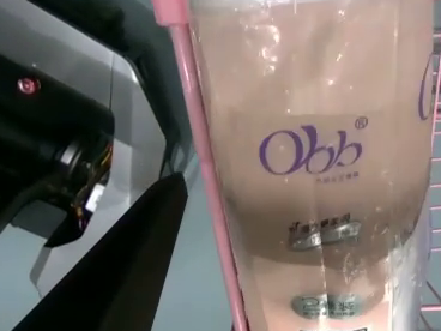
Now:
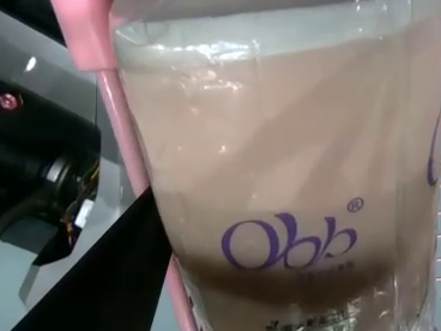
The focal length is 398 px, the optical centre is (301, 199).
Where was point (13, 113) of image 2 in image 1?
[31, 97]
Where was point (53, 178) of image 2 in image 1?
[66, 161]
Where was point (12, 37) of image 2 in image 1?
[34, 24]
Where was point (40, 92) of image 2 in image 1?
[58, 78]
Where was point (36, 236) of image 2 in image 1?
[46, 221]
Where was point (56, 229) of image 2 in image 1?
[66, 214]
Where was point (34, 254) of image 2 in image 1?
[43, 238]
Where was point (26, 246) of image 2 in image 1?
[36, 231]
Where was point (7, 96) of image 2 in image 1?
[26, 80]
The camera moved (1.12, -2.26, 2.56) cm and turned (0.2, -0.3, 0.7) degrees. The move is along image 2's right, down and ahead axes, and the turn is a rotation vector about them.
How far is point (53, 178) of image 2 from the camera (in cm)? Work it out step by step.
Match in image 1: (66, 161)
Lens distortion: small
Without the rotation = (66, 161) rotated by (-0.2, 0.3, -0.7) degrees = (68, 165)
Shift in x = 68 − 53 = 15 px
Pixels from centre = 68 − 301 = -233 px
Depth = (focal length × move right − pixels from centre × move ahead) ÷ shift = (398 × 1.12 − (-233) × 2.56) ÷ 15 = (445.76 − (-596.48)) ÷ 15 = 1042.24 ÷ 15 = 69.5 cm
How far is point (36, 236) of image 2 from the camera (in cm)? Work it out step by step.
Match in image 1: (46, 221)
Lens distortion: small
Without the rotation = (46, 221) rotated by (-0.2, 0.3, -0.7) degrees = (49, 225)
Shift in x = 49 − 36 = 13 px
Pixels from centre = 49 − 301 = -252 px
Depth = (focal length × move right − pixels from centre × move ahead) ÷ shift = (398 × 1.12 − (-252) × 2.56) ÷ 13 = (445.76 − (-645.12)) ÷ 13 = 1090.88 ÷ 13 = 83.9 cm
